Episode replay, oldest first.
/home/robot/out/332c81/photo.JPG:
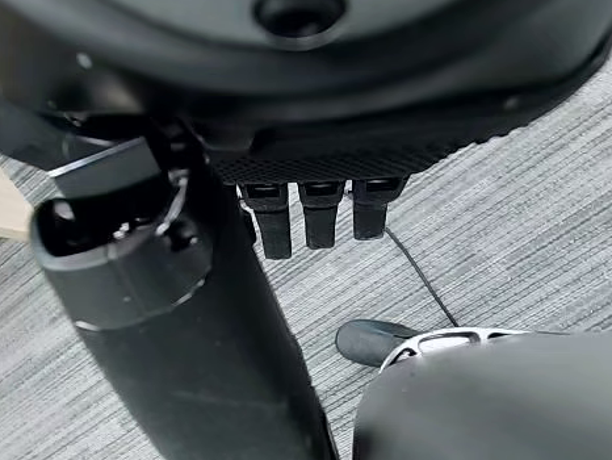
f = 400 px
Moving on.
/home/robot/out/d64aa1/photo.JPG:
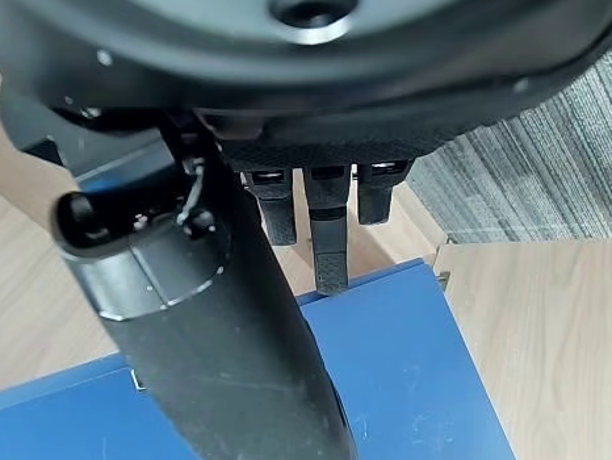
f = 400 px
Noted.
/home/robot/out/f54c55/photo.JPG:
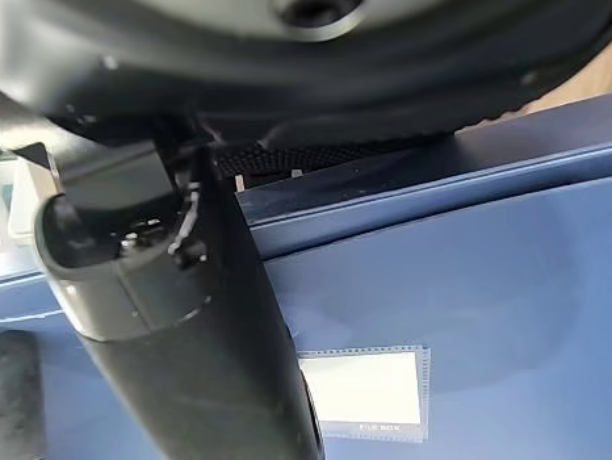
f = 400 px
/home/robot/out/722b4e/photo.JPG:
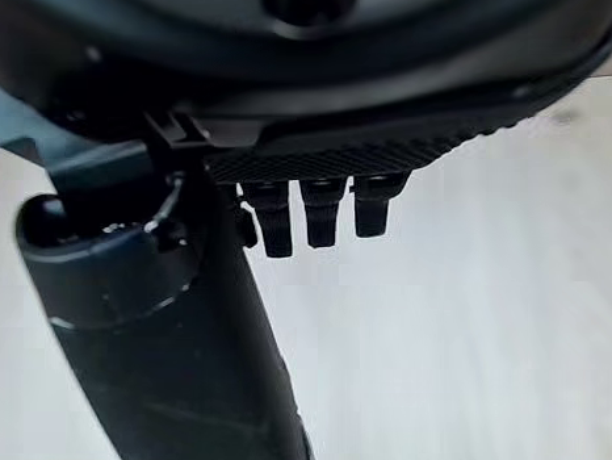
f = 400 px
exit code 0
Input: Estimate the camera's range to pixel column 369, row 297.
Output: 12.7 in
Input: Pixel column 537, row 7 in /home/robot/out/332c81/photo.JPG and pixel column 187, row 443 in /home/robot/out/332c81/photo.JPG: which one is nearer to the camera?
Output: Pixel column 537, row 7 in /home/robot/out/332c81/photo.JPG
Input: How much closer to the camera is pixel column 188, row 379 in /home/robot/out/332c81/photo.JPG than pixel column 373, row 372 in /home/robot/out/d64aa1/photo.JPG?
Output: 4.4 in
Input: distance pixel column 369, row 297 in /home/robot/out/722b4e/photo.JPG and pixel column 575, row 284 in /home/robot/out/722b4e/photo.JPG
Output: 6.0 in
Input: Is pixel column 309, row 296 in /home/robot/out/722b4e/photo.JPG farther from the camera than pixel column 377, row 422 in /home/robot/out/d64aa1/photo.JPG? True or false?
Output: True
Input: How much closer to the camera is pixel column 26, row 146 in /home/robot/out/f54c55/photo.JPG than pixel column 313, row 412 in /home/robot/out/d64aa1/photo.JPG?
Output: 0.9 in
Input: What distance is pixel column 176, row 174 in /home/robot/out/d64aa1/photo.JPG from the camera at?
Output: 2.4 in
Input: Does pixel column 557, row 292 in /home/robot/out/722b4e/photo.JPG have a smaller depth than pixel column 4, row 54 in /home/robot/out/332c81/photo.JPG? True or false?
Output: False
